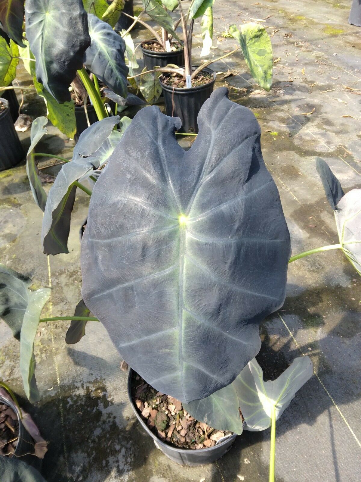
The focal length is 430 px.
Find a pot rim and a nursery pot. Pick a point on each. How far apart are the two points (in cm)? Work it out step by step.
Pot rim: at (161, 441), depth ≈ 84.8 cm
Nursery pot: at (184, 453), depth ≈ 83.1 cm
Difference in the image plane ≈ 4.7 cm
Depth difference = 84.8 - 83.1 = 1.7 cm
Straight-line distance = √(difference in the image plane² + depth difference²) = √(4.7² + 1.7²) = 5.0 cm
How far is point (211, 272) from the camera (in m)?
0.58
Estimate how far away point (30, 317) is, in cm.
65.0
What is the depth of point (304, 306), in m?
1.21
